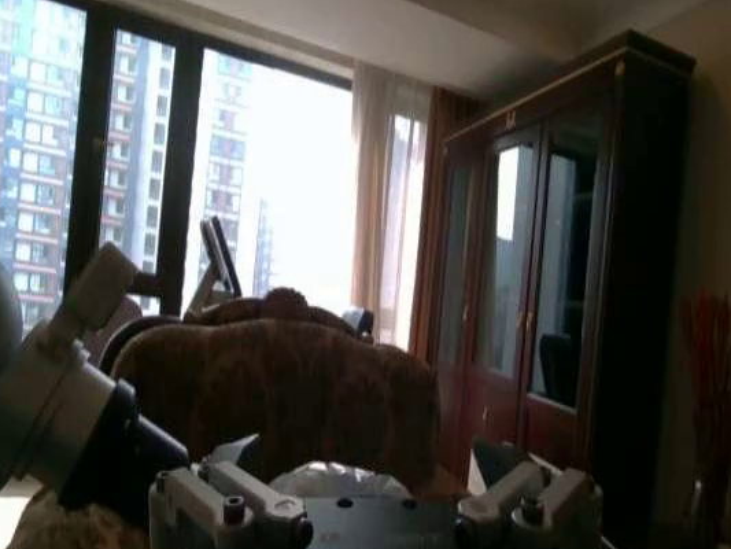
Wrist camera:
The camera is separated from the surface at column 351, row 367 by 1245 millimeters.
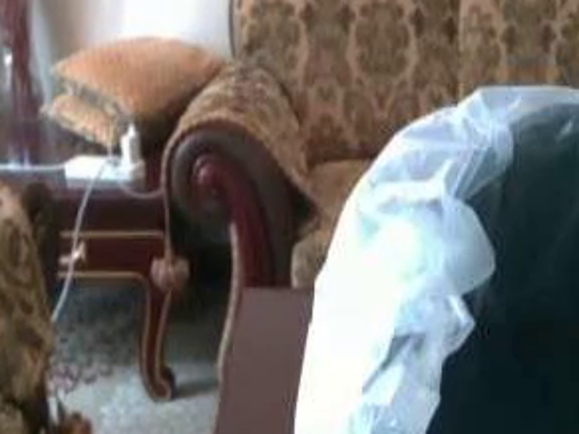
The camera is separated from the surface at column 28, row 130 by 2249 millimeters.
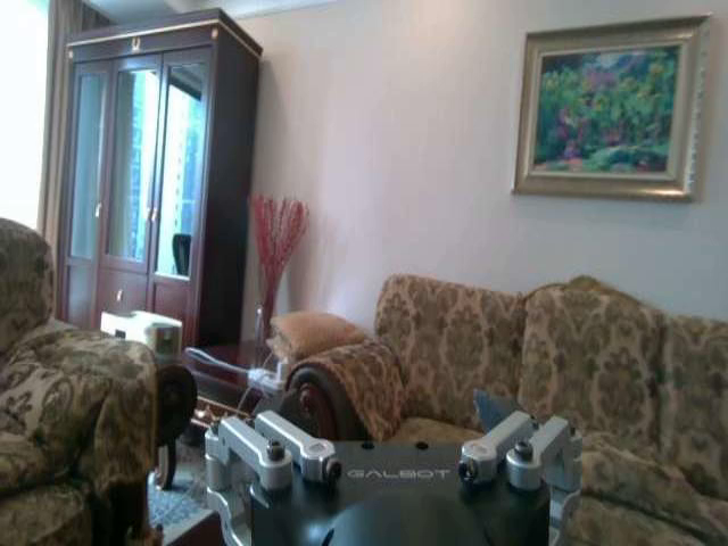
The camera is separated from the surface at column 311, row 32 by 2544 millimeters.
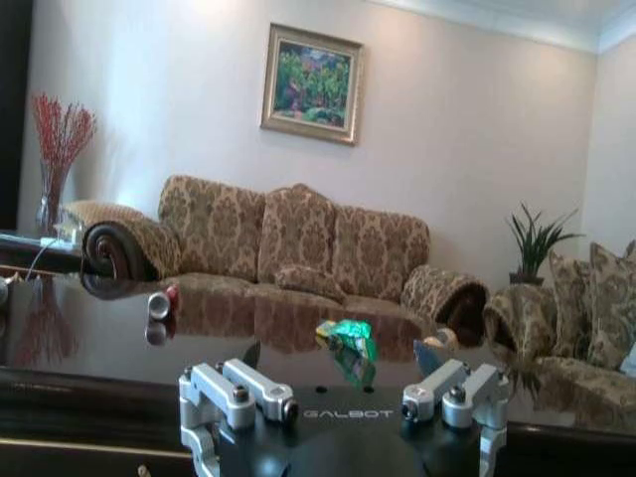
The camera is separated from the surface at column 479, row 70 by 2898 millimeters.
